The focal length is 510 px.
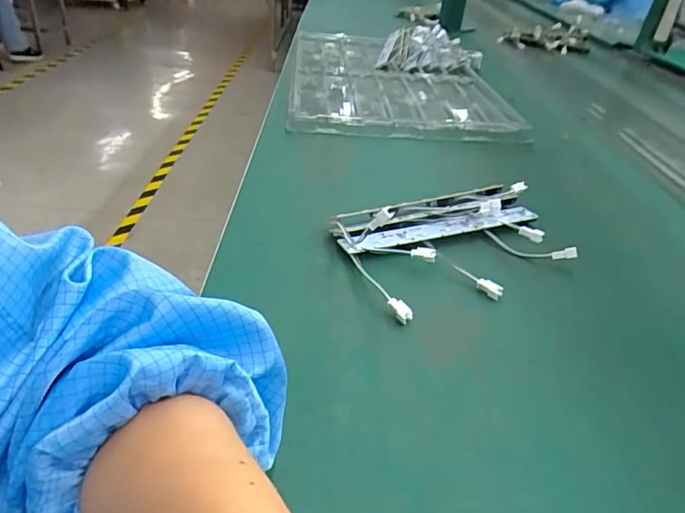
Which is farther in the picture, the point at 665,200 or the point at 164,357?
the point at 665,200

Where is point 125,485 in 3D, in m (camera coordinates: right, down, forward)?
(-0.077, 0.081, 0.182)

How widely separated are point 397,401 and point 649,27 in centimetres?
139.7

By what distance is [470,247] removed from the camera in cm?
44.1

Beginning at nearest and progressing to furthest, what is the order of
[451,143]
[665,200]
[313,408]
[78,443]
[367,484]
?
[78,443] < [367,484] < [313,408] < [665,200] < [451,143]

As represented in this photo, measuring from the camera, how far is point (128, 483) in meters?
0.182

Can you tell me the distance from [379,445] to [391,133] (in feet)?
1.509

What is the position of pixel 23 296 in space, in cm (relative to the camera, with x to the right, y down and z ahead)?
(-13.5, 1.7, 21.7)

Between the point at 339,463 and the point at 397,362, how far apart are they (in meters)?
0.081

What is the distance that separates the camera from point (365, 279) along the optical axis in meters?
0.390

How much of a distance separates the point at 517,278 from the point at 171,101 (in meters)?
2.553

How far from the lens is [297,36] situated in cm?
101.1

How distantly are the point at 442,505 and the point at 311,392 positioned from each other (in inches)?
3.86

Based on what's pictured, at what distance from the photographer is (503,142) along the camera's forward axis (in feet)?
2.178

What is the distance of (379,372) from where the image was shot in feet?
1.042

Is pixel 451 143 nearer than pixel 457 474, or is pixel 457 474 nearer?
pixel 457 474

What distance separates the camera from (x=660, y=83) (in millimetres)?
1066

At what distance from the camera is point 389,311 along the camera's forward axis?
362 mm

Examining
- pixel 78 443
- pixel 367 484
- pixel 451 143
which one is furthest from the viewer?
pixel 451 143

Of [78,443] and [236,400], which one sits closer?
[78,443]

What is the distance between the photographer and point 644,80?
112.1 cm

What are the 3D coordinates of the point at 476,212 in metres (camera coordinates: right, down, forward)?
(0.122, -0.040, 0.467)

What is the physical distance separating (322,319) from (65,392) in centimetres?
19.6
